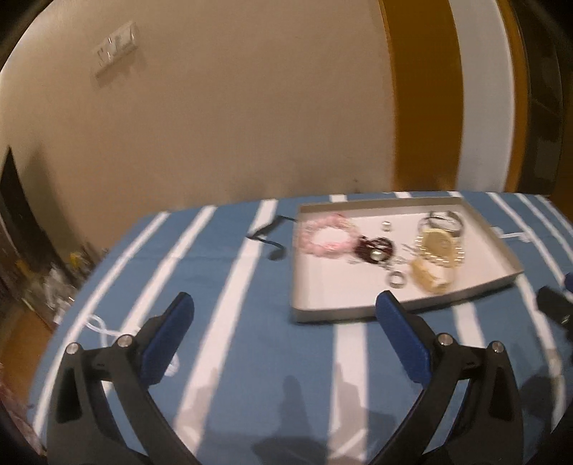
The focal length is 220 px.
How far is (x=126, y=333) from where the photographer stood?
0.209m

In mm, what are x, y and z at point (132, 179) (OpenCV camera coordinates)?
(-416, -148, 480)

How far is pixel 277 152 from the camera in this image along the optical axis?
0.420 meters

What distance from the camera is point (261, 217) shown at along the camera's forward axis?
385 millimetres

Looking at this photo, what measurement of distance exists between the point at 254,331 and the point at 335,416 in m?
0.117

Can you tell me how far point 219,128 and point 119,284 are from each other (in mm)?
351

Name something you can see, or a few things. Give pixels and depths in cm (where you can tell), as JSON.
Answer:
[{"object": "shallow grey tray", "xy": [329, 316], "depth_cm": 19.5}, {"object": "cream watch band", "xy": [432, 277]}, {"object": "dark red bead bracelet", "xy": [372, 249]}, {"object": "pink bead bracelet", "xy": [324, 234]}, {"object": "ring", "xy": [396, 279]}, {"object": "switch plate", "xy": [116, 46]}]

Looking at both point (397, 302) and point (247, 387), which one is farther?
point (247, 387)

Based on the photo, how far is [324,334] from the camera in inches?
7.57

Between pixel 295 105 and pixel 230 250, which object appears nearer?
pixel 230 250

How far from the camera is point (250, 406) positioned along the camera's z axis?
0.142m

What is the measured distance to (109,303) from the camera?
252 mm

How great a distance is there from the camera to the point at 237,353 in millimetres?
187

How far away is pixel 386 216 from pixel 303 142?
8.29 inches

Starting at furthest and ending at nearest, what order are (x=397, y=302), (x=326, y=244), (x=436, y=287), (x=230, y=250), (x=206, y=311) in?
(x=230, y=250), (x=326, y=244), (x=206, y=311), (x=436, y=287), (x=397, y=302)

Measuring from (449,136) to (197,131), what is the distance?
528 mm

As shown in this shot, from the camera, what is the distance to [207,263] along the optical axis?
0.304 m

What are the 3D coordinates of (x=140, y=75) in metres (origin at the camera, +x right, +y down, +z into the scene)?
(-0.326, -0.354, 0.312)
